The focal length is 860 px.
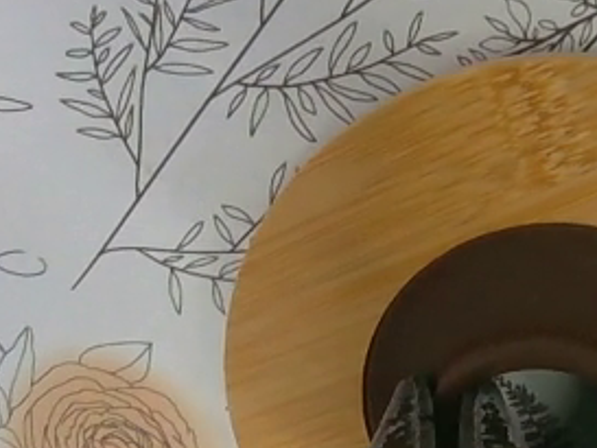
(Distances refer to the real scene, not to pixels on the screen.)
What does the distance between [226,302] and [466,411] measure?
0.061 meters

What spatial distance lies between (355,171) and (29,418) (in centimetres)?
9.3

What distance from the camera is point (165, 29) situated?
15.5 cm

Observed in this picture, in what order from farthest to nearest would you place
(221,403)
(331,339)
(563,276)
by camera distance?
(221,403) > (331,339) > (563,276)

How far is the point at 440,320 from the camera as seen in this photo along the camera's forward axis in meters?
0.138

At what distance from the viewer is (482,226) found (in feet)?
0.448

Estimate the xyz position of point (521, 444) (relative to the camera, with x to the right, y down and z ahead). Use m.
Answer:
(0.028, 0.028, 0.105)

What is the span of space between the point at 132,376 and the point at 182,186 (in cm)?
4.2

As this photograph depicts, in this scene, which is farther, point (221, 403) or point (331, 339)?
point (221, 403)

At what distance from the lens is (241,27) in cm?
15.2

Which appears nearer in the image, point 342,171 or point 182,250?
point 342,171

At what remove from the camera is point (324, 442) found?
161 millimetres

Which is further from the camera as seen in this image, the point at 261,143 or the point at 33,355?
the point at 33,355

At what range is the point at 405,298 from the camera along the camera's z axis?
0.144 metres

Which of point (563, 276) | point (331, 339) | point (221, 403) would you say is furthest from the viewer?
point (221, 403)

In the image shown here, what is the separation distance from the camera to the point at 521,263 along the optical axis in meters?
0.133

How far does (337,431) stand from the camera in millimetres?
159

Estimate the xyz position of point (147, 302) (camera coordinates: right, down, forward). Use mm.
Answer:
(-28, 15, 172)

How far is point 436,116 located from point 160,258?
0.207ft

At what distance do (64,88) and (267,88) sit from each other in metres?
0.037

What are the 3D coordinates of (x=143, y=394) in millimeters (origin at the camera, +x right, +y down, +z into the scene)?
(-31, 35, 179)

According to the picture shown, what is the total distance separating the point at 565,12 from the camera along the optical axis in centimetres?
13.6

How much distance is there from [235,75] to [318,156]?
0.077ft
